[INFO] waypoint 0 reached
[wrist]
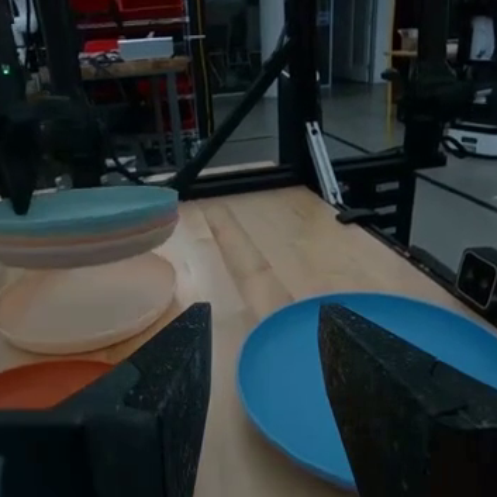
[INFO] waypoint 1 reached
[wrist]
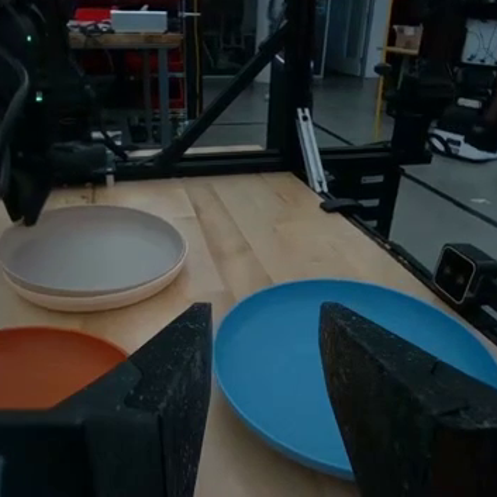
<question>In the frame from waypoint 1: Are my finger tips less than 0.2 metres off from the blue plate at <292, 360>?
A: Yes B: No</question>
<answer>B: No</answer>
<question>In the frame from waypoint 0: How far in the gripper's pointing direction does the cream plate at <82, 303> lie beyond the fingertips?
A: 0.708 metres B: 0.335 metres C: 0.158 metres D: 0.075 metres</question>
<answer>B: 0.335 metres</answer>
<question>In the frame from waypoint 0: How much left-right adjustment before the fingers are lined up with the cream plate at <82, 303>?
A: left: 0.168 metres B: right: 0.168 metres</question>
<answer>A: left: 0.168 metres</answer>
